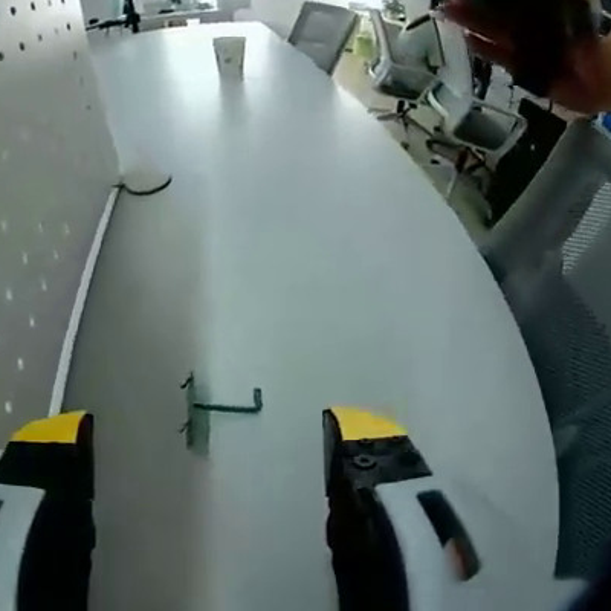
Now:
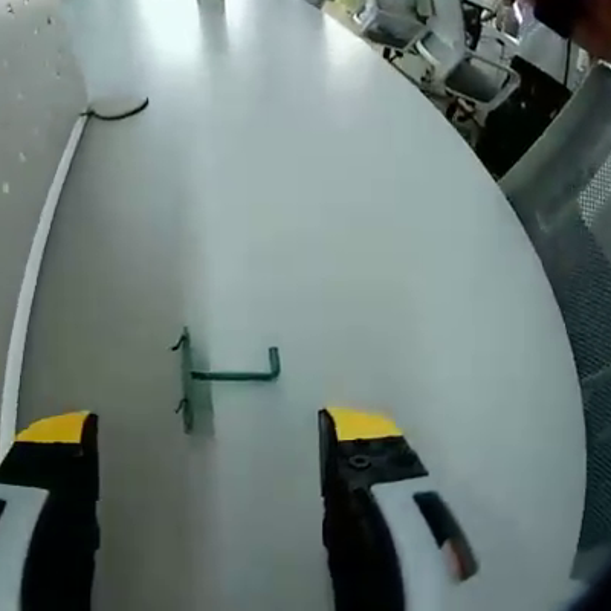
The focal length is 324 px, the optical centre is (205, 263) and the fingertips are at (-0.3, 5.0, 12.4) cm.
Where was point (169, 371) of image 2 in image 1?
[176, 401]
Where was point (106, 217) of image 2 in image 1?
[134, 283]
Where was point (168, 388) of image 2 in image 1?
[177, 415]
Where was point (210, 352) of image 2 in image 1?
[211, 387]
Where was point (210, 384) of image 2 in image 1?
[209, 413]
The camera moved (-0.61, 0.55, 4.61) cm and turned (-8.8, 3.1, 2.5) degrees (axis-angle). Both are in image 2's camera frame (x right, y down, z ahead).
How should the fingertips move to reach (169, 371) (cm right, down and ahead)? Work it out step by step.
Same point in image 1: (176, 401)
Lens distortion: too large to triangulate
Depth by eye ≈ 13.5 cm
Right of the camera ≈ -1.6 cm
Down from the camera ≈ 4.7 cm
Offset = (right, down, depth) - fingertips = (-1.6, 4.7, 13.5) - (-0.3, 5.0, 12.4) = (-1.3, -0.3, 1.1) cm
Between the fingers? maybe
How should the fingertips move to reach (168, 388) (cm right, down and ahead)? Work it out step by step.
Same point in image 1: (177, 415)
Lens distortion: too large to triangulate
Depth by eye ≈ 13.1 cm
Right of the camera ≈ -1.6 cm
Down from the camera ≈ 5.4 cm
Offset = (right, down, depth) - fingertips = (-1.6, 5.4, 13.1) - (-0.3, 5.0, 12.4) = (-1.3, 0.4, 0.7) cm
Between the fingers? maybe
